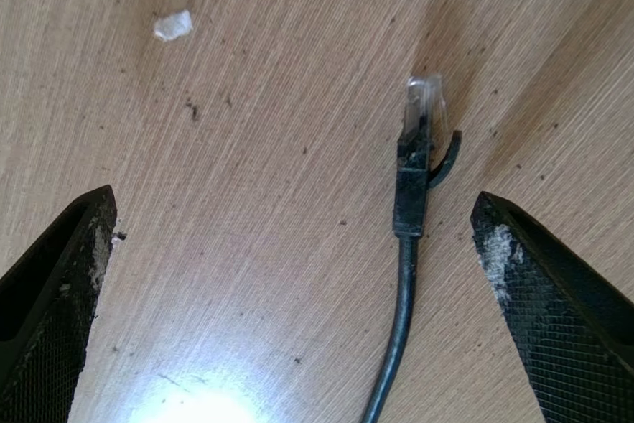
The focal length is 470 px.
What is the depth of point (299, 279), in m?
0.147
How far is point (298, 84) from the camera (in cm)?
11.8
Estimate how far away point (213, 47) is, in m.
0.116
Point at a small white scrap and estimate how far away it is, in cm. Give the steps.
Position in the image: (174, 25)
Edge pixels: (153, 34), (191, 19)
Span in the image = sqrt((191 - 153)^2 + (34 - 19)^2) = 41 px
Real span ≈ 1.0 cm
Distance = focal length * real span / span in the image = 470 * 1.0 / 41 = 11.5 cm
